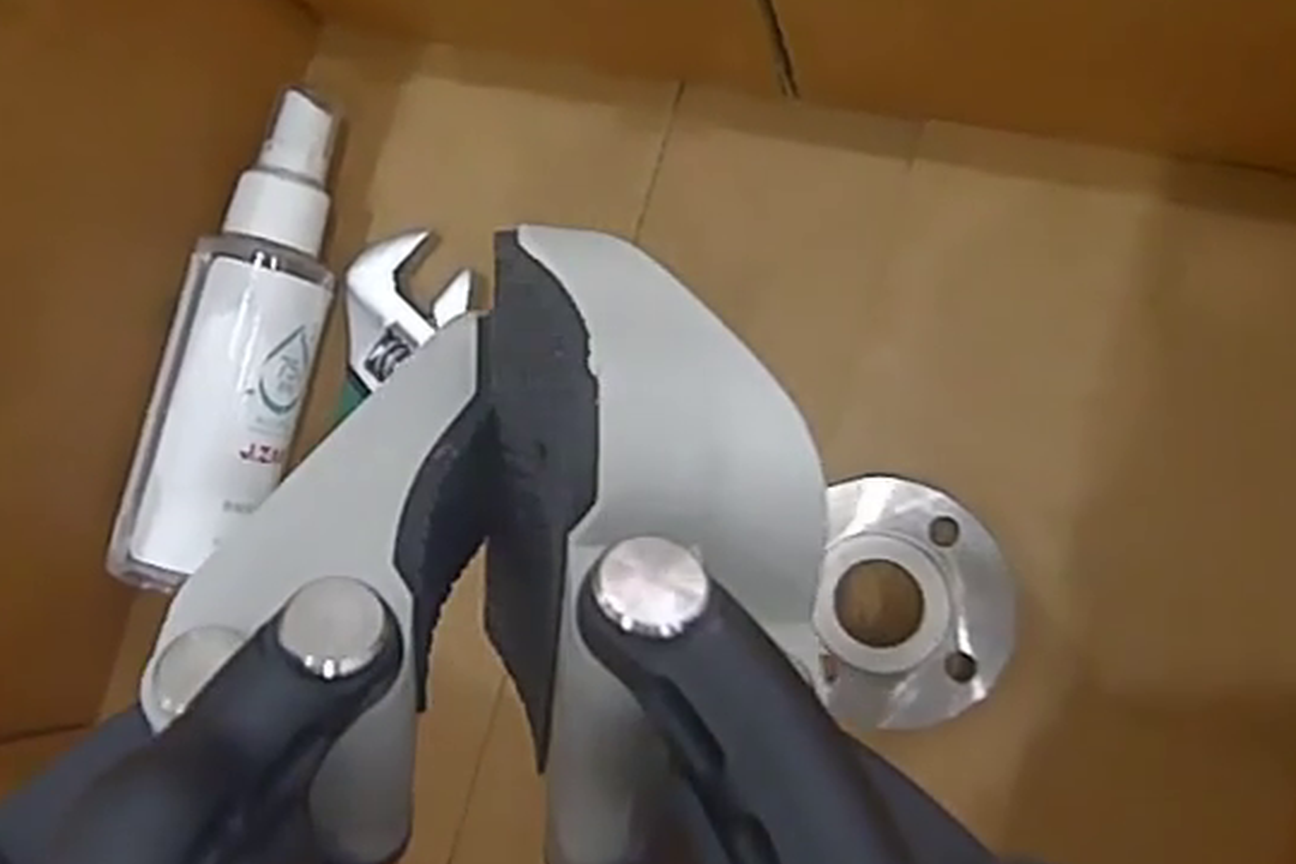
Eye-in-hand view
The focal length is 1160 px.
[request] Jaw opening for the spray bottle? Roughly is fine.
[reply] 4 cm.
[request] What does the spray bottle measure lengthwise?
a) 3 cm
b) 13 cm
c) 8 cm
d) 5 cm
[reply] b)
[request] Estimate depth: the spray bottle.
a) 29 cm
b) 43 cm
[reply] a)
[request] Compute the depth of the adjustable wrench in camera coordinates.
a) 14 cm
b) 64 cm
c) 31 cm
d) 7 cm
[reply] c)
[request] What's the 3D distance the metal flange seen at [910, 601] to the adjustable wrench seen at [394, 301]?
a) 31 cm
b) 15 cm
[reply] b)
